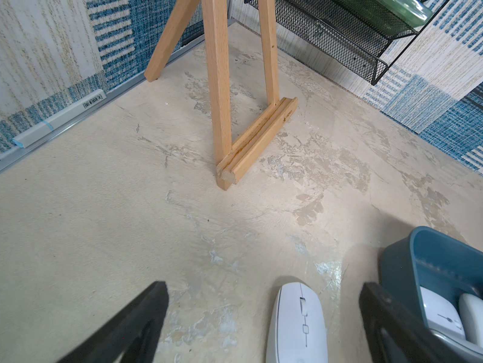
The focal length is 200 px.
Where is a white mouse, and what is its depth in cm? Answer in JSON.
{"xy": [297, 334], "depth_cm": 19.1}
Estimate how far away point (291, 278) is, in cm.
24.3
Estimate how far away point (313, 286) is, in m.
0.25
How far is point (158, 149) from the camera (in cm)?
26.9
